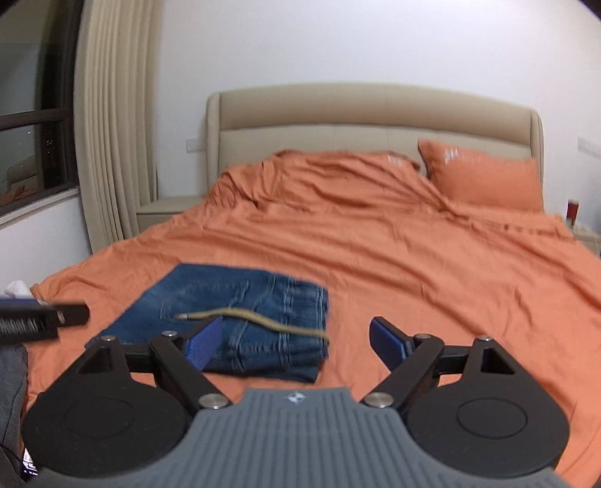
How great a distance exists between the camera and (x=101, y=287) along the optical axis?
0.47 metres

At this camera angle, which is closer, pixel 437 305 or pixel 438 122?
pixel 437 305

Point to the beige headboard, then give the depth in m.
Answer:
(375, 112), 1.223 m

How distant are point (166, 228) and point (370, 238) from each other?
628 millimetres

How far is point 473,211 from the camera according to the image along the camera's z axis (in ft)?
2.97

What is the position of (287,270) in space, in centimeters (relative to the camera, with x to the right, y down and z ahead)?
(-2.3, 3.9, 58.2)

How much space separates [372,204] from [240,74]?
108.5cm

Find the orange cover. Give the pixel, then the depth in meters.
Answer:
[413,270], 0.552 meters

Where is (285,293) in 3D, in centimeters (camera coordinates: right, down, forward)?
(-2.1, 6.6, 44.6)

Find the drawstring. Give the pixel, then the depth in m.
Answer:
(259, 319), 0.369 m

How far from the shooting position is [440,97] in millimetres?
1121

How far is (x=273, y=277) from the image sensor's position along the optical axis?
485 millimetres

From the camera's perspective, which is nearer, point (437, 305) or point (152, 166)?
point (437, 305)

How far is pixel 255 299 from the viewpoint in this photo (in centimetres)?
43.4

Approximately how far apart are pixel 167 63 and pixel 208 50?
0.32m

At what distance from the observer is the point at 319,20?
3.723 feet

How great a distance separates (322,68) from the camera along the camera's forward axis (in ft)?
4.08

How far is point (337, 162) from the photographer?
3.467ft

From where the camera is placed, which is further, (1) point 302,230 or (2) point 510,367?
(1) point 302,230

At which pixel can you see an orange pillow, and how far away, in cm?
(484, 180), 98.7 cm

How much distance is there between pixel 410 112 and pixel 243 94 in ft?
2.86
